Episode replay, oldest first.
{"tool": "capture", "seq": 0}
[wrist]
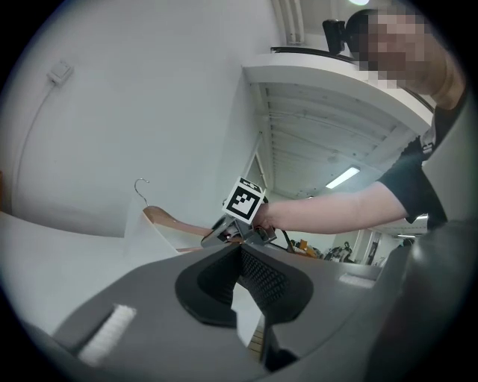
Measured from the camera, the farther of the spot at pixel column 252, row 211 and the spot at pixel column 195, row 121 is the spot at pixel column 195, row 121.
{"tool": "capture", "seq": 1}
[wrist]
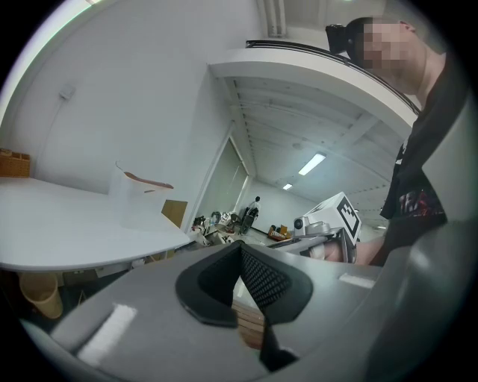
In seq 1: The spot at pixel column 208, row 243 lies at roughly 220.5 cm from the camera.
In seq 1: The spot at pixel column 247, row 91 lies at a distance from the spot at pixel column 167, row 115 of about 141.4 cm.
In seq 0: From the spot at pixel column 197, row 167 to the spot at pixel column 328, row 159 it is 203.7 cm.
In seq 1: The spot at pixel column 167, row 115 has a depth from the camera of 88.6 cm.
